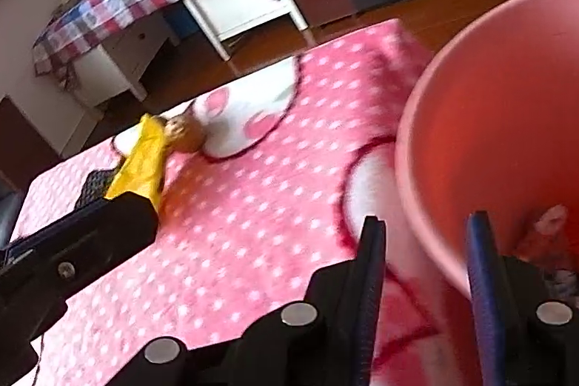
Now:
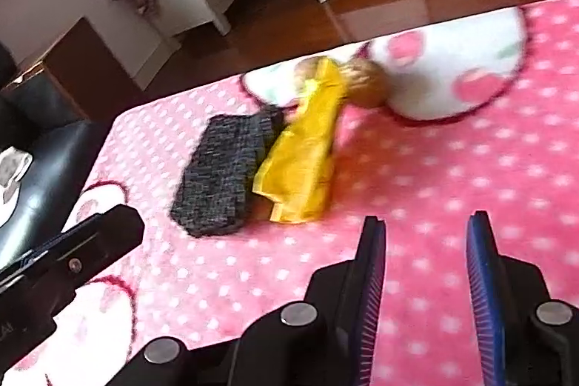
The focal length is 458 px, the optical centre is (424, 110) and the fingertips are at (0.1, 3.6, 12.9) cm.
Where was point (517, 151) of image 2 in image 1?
[276, 172]
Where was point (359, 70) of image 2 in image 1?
[177, 124]
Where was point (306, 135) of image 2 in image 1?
[132, 178]
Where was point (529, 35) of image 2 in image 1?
[300, 77]
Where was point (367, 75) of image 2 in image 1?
[182, 127]
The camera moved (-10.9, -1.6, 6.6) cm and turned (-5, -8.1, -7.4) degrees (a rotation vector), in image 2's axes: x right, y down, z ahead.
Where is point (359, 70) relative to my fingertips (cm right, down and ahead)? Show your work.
Match in image 1: (177, 124)
Lens distortion: too large to triangulate
Estimated depth ≈ 29.0 cm
Right of the camera = (x - centre x) · depth / focal length = (359 - 424) · 29.0 / 458 = -4.1 cm
Down from the camera = (y - centre y) · depth / focal length = (70 - 110) · 29.0 / 458 = -2.5 cm
From the fingertips = (right, down, depth) - fingertips = (-4.1, -2.5, 29.0) - (0.1, 3.6, 12.9) = (-4.2, -6.1, 16.1) cm
If I closed now, would that point be between the fingertips? no
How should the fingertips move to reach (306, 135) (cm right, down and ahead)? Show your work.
Match in image 1: (132, 178)
Lens distortion: too large to triangulate
Estimated depth ≈ 24.6 cm
Right of the camera ≈ -6.5 cm
Down from the camera ≈ 1.4 cm
From the fingertips = (right, down, depth) - fingertips = (-6.5, 1.4, 24.6) - (0.1, 3.6, 12.9) = (-6.6, -2.2, 11.7) cm
If I closed now, would that point be between the fingertips? no
